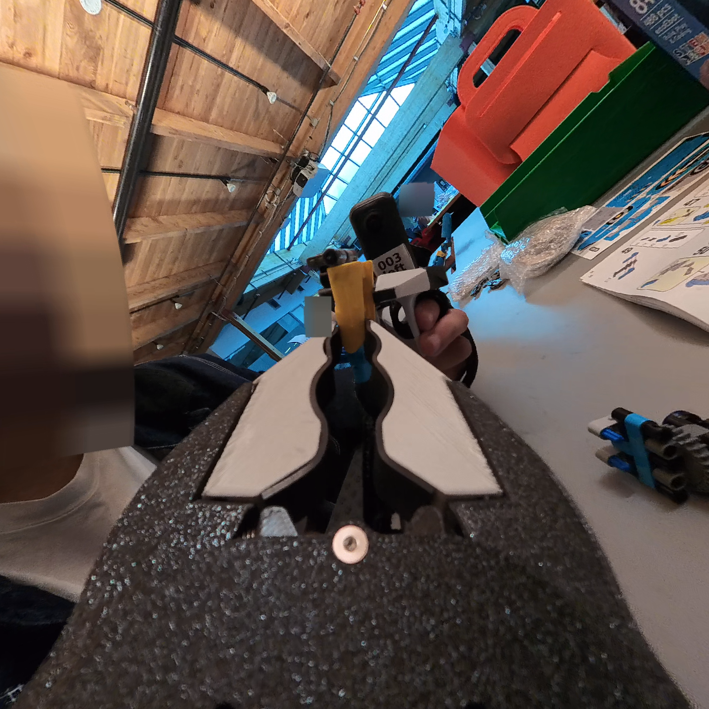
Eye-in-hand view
in the picture how much farther away point x=524, y=417 is than point x=514, y=470
Options: 4 inches | 7 inches | 2 inches
-> 7 inches
Let me know how far beyond point x=563, y=125 point x=157, y=180 sits along the viewing direction.
Options: 210 inches | 111 inches
-> 111 inches
Quick one: depth of point x=243, y=403?
Options: 2 inches | 3 inches
-> 3 inches
What's the camera depth reading for point x=96, y=70?
Options: 154 inches | 89 inches
-> 89 inches
Camera-to-point x=28, y=504 range?
Options: 10 inches | 5 inches | 3 inches
-> 10 inches
How far would I have to move to get from point x=28, y=504 to point x=524, y=417 in a straight line?
Options: 10 inches | 6 inches | 17 inches | 4 inches
-> 17 inches
